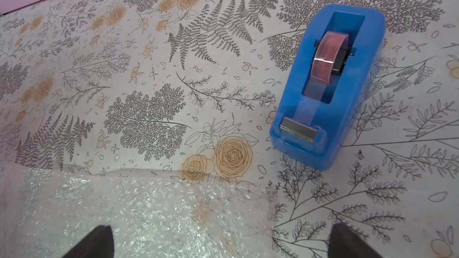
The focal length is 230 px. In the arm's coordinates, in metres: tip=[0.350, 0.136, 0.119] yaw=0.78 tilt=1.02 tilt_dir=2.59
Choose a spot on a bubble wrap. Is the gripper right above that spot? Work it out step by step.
Bubble wrap: at (192, 232)
Going straight down, the gripper lands at: (269, 244)
Offset right in the picture ~ -0.069 m
Offset up in the picture ~ 0.010 m
Picture right, in the arm's axes = (cos(yaw), sin(yaw)) = (cos(0.78), sin(0.78)) = (0.711, 0.703)
Picture up, in the arm's axes = (-sin(yaw), cos(yaw)) = (-0.703, 0.711)
Move = offset right * picture right + offset up * picture up = -0.069 * (0.711, 0.703) + 0.010 * (-0.703, 0.711) = (-0.056, -0.041) m
Target = tip + move = (0.350, 0.136) + (-0.056, -0.041) = (0.294, 0.095) m
Distance to move = sqrt((-0.056)**2 + (-0.041)**2) = 0.069 m
Lined up (within 0.02 m)? 0.069 >= 0.02, so no
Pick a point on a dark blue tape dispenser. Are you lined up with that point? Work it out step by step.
Dark blue tape dispenser: at (306, 116)
Going straight down, the gripper lands at: (269, 244)
Offset right in the picture ~ 0.043 m
Offset up in the picture ~ 0.080 m
Picture right, in the arm's axes = (cos(yaw), sin(yaw)) = (cos(0.78), sin(0.78)) = (0.711, 0.703)
Picture up, in the arm's axes = (-sin(yaw), cos(yaw)) = (-0.703, 0.711)
Move = offset right * picture right + offset up * picture up = 0.043 * (0.711, 0.703) + 0.080 * (-0.703, 0.711) = (-0.026, 0.087) m
Target = tip + move = (0.350, 0.136) + (-0.026, 0.087) = (0.324, 0.223) m
Distance to move = sqrt((-0.026)**2 + 0.087**2) = 0.091 m
Lined up (within 0.02 m)? 0.091 >= 0.02, so no
